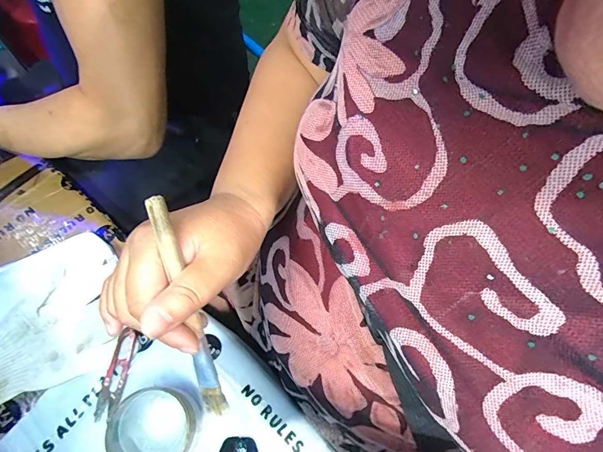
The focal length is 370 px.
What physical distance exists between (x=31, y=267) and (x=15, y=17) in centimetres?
94.8

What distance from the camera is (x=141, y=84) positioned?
415 millimetres

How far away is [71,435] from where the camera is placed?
41.3 centimetres

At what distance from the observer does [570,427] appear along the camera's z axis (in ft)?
0.498

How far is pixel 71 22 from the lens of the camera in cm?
39.6

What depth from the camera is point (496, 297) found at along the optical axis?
0.160 metres

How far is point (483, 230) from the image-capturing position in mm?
171

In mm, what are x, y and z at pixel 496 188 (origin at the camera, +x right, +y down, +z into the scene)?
(89, -17, 169)

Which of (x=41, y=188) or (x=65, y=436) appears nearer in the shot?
(x=65, y=436)

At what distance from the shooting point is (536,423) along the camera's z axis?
15.8 centimetres

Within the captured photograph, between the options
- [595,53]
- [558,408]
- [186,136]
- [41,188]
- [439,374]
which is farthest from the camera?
[186,136]

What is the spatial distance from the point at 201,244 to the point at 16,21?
1.224m

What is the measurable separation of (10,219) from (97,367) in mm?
253

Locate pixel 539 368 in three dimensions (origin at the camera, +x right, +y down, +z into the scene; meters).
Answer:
(0.099, 0.059, 0.155)

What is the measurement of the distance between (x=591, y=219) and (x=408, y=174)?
0.260ft

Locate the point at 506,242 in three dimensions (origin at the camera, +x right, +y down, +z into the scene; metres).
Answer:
(0.091, 0.007, 0.165)

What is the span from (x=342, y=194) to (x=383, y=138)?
0.042 meters

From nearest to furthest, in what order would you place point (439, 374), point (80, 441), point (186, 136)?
point (439, 374) < point (80, 441) < point (186, 136)

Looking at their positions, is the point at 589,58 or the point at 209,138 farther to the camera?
the point at 209,138

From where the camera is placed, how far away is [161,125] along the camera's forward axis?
47.3 cm

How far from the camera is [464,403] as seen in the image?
0.176 meters

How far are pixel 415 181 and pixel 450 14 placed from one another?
80 mm

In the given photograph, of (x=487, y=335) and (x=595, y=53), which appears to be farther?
(x=487, y=335)
